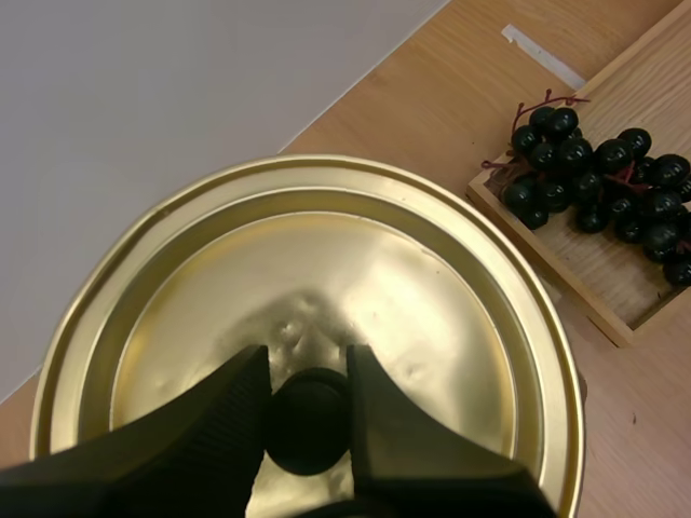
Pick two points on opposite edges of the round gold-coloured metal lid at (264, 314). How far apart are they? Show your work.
Real size ≈ 15.6 cm
Opposite edges: (79, 293), (568, 349)
Size in the image = sqrt((568 - 79)^2 + (349 - 293)^2) = 492 px
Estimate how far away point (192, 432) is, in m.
0.07
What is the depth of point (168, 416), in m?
0.08
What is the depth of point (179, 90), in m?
0.27
